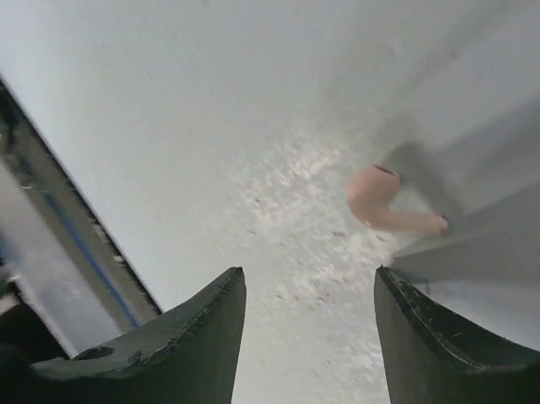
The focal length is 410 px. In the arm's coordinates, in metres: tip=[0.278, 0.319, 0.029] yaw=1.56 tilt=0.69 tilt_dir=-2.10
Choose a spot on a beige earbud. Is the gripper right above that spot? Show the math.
Beige earbud: at (374, 187)
Where the gripper would land: (335, 252)
Gap right in the picture ~ 0.016 m
Gap up in the picture ~ 0.033 m
Picture right, in the arm's axes = (cos(yaw), sin(yaw)) = (cos(1.56), sin(1.56)) = (0.011, 1.000)
Picture up, in the arm's axes = (-sin(yaw), cos(yaw)) = (-1.000, 0.011)
Move = gap right * picture right + gap up * picture up = 0.016 * (0.011, 1.000) + 0.033 * (-1.000, 0.011) = (-0.033, 0.016) m
New position = tip + move = (0.278, 0.319) + (-0.033, 0.016) = (0.245, 0.335) m
Distance to move = sqrt((-0.033)**2 + 0.016**2) = 0.037 m
Lined up (within 0.02 m)? 0.037 >= 0.02, so no
